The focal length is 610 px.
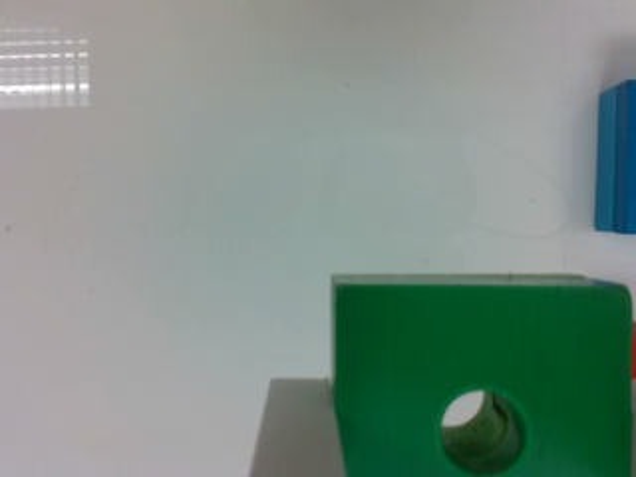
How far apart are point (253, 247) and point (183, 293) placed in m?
0.042

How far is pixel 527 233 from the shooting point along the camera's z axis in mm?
303

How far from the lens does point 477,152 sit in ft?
0.990

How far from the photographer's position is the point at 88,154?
30.3 centimetres

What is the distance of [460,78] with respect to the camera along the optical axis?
300 millimetres

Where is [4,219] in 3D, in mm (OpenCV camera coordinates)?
(-156, -9, 305)

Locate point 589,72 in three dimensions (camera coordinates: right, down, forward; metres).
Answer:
(0.131, -0.080, 0.300)

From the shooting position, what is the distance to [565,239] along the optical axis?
303 mm

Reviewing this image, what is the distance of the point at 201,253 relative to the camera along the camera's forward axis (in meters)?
0.305

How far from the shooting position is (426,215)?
30.3 centimetres

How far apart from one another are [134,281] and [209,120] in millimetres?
89

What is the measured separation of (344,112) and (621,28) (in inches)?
5.51

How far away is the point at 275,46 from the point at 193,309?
0.447ft

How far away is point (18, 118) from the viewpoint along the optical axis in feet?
0.994

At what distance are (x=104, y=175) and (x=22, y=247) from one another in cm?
5.4

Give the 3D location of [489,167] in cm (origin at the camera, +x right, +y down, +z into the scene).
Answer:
(8.4, -3.4, 30.2)

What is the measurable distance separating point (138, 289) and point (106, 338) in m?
0.030

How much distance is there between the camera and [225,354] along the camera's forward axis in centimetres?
30.7
